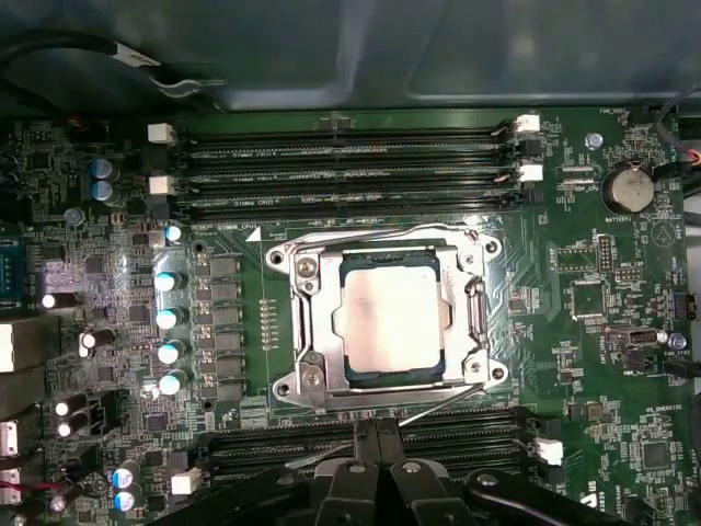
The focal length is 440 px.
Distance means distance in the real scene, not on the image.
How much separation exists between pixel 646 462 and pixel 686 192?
0.432ft

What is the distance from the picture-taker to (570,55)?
153mm

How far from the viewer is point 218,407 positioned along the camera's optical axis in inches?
7.16

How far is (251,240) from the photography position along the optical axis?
0.603ft

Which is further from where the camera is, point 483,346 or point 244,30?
point 483,346

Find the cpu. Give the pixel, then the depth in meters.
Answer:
(393, 319), 0.181 meters

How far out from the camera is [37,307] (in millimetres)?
175

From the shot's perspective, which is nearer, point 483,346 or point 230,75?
point 230,75

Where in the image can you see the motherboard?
(613, 361)

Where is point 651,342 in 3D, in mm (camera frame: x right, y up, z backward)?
(130, -32, -185)

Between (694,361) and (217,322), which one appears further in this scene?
(694,361)

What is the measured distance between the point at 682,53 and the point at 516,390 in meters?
0.145

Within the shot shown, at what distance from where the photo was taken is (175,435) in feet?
0.590

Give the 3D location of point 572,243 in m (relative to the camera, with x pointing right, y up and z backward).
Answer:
(0.102, 0.011, -0.197)

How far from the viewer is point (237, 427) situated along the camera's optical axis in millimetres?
182

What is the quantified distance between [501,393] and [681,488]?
9.9 cm

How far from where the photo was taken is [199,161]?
17.8 cm

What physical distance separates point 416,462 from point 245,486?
0.044 meters

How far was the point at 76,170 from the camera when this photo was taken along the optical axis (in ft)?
0.584
